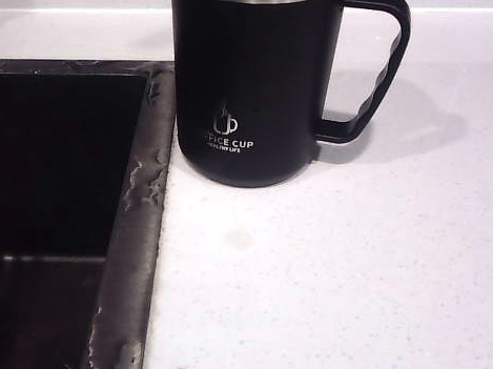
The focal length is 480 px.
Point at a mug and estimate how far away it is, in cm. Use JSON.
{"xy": [255, 46], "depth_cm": 21.1}
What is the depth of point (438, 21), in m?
0.434
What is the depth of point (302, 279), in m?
0.224
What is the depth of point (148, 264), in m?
0.228
